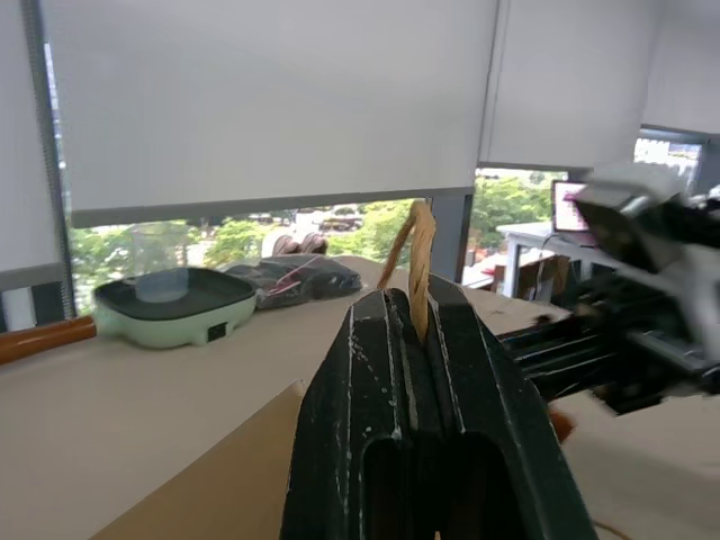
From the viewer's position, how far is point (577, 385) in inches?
7.05

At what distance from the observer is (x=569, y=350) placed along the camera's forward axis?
18.2cm

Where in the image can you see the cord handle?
[415,260]

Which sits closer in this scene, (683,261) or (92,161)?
(683,261)

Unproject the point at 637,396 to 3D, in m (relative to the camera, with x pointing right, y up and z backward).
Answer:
(0.114, -0.053, -0.182)

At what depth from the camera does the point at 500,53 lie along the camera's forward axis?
4.002 ft

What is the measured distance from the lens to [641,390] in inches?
7.12

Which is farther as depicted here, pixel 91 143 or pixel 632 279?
pixel 91 143

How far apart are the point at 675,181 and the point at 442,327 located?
15.3 cm

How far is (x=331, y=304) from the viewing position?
0.705m

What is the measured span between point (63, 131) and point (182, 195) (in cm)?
20.1

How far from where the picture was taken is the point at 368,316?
0.076m

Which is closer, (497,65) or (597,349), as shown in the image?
(597,349)

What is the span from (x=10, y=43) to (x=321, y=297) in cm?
52.5

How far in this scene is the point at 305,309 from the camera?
679 mm

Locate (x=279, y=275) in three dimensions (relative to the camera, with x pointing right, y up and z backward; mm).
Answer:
(-130, -8, -687)

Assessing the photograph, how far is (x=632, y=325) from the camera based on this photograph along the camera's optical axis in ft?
0.584

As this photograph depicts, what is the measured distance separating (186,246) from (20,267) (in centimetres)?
26.3
